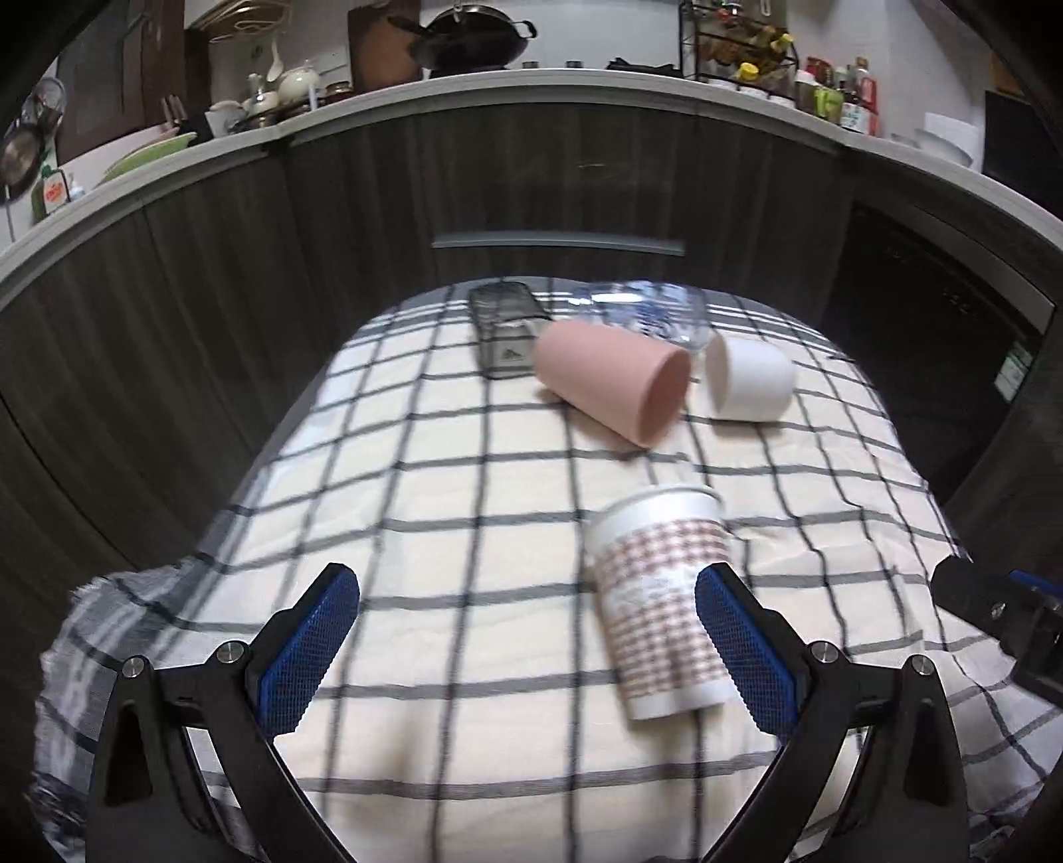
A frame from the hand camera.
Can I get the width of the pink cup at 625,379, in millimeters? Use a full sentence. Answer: In reality, the pink cup at 625,379 is 65 mm wide.
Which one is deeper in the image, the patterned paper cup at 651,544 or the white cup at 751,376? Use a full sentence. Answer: Seen from the camera, of the white cup at 751,376 and the patterned paper cup at 651,544 the further one is the white cup.
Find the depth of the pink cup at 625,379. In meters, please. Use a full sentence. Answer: The range from the camera to the pink cup at 625,379 is 0.25 m.
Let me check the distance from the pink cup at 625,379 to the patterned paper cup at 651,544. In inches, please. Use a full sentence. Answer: From the pink cup at 625,379 to the patterned paper cup at 651,544 it is 5 in.
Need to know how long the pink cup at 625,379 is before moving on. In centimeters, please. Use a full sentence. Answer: The overall length of the pink cup at 625,379 works out to 12 cm.
